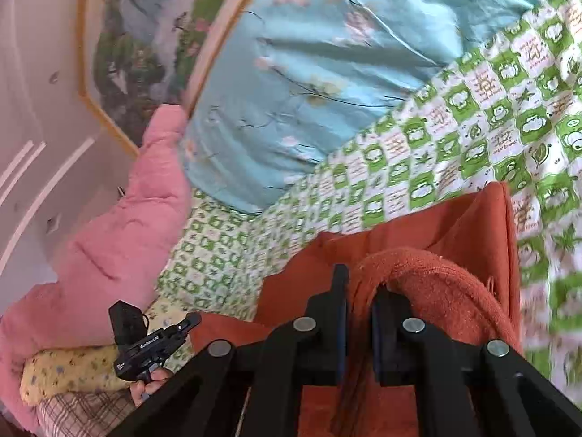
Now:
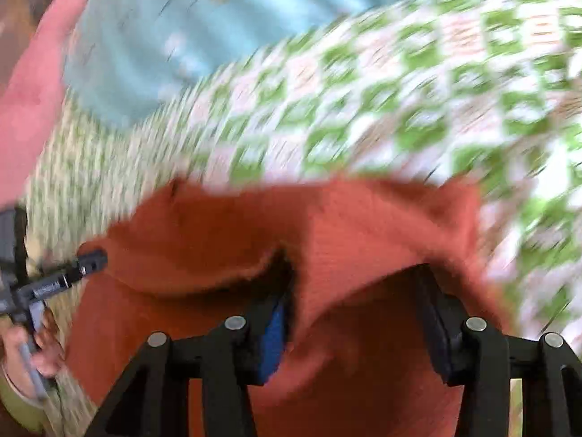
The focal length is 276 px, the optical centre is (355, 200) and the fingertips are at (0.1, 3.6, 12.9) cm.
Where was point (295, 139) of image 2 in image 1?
[401, 188]
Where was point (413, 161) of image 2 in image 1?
[474, 179]
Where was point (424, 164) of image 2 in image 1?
[480, 179]
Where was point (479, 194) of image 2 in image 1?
[510, 187]
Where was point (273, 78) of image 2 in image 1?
[374, 152]
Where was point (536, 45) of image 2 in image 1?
[534, 66]
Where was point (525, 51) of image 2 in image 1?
[528, 75]
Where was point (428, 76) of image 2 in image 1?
[473, 120]
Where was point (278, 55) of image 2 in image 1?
[372, 135]
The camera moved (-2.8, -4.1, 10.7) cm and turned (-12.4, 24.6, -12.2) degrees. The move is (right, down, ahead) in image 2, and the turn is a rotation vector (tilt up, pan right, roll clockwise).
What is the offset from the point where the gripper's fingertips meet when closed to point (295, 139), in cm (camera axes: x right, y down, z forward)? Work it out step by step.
In image 1: (401, 188)
Lens distortion: too large to triangulate
Estimated depth ≈ 23.7 cm
Right of the camera ≈ -5.3 cm
Down from the camera ≈ -5.3 cm
From the fingertips = (right, down, depth) - fingertips = (-5.3, -5.3, 23.7) - (0.1, 3.6, 12.9) = (-5.4, -8.9, 10.8) cm
Between the fingers? no
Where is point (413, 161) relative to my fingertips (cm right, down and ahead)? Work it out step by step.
In image 1: (474, 179)
Lens distortion: too large to triangulate
Estimated depth ≈ 18.4 cm
Right of the camera = (x - centre x) · depth / focal length = (413 - 355) · 18.4 / 276 = 3.9 cm
Down from the camera = (y - centre y) · depth / focal length = (161 - 200) · 18.4 / 276 = -2.6 cm
From the fingertips = (right, down, depth) - fingertips = (3.9, -2.6, 18.4) - (0.1, 3.6, 12.9) = (3.8, -6.2, 5.5) cm
Between the fingers? no
